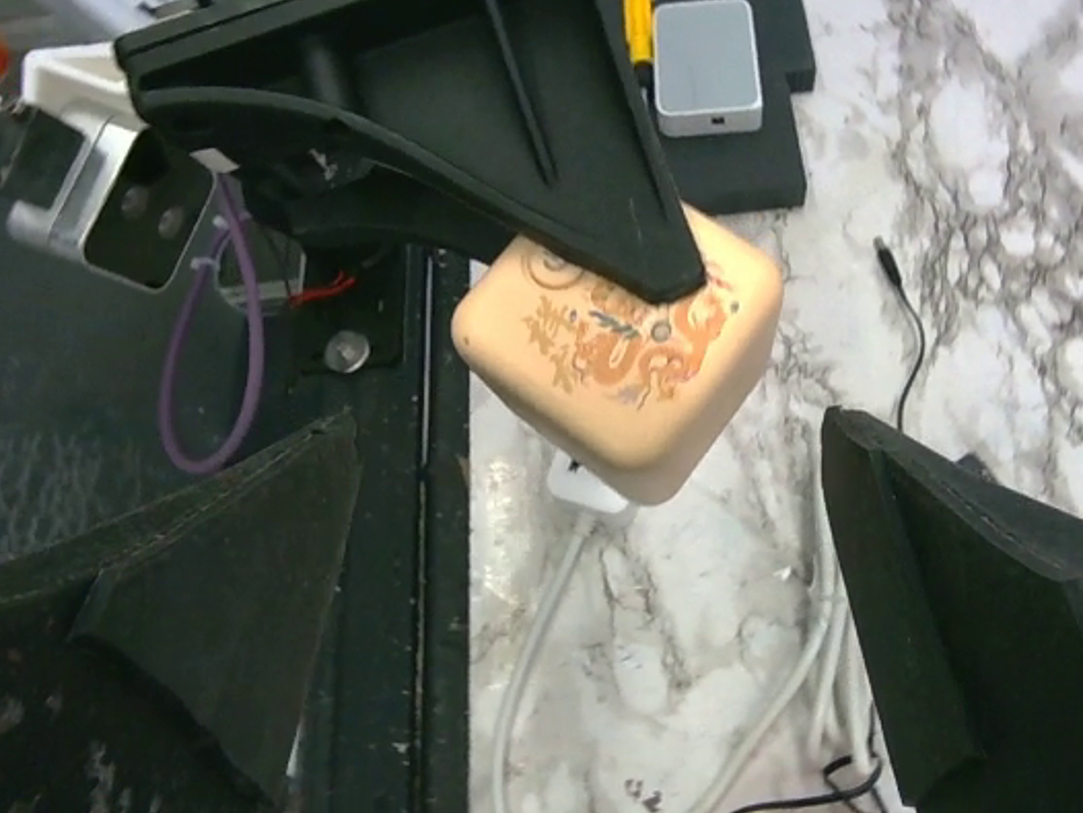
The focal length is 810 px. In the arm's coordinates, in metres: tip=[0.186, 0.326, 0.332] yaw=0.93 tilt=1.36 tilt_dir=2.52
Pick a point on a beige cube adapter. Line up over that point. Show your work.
Beige cube adapter: at (633, 383)
Where the gripper would land: (601, 457)
Error right in the picture ≈ 0.007 m
Error up in the picture ≈ 0.014 m
Picture right, in the arm's axes = (cos(yaw), sin(yaw)) = (cos(0.93), sin(0.93)) = (0.598, 0.802)
Picture up, in the arm's axes = (-sin(yaw), cos(yaw)) = (-0.802, 0.598)
Move = error right · picture right + error up · picture up = 0.007 · (0.598, 0.802) + 0.014 · (-0.802, 0.598) = (-0.007, 0.014) m
Target = tip + move = (0.186, 0.326) + (-0.007, 0.014) = (0.179, 0.340) m
Distance to move = √((-0.007)² + 0.014²) = 0.016 m
Already lined up (within 0.02 m)? 0.016 < 0.02, so yes
